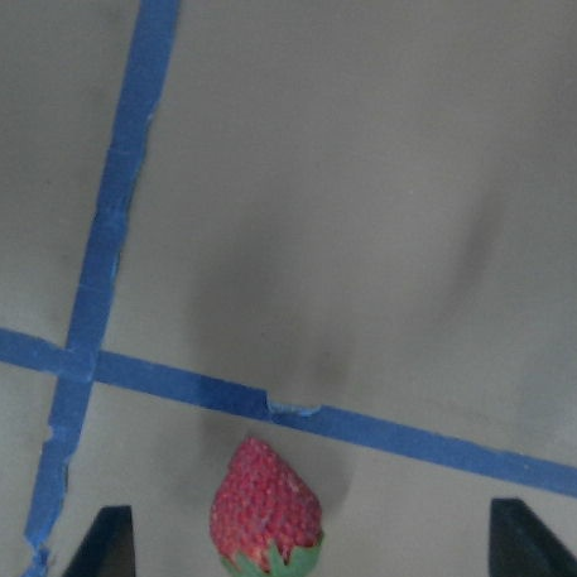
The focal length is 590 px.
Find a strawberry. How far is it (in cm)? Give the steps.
Position in the image: (265, 510)
Endpoints: (222, 482), (310, 569)
Size in the image = sqrt((310 - 222)**2 + (569 - 482)**2) = 124 px
Actual size ~ 3.2 cm
Depth = focal length * actual size / size in the image = 590 * 3.2 / 124 = 15.2 cm
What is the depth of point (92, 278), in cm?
15.9
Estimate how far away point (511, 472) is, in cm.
18.0
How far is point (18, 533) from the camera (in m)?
0.179
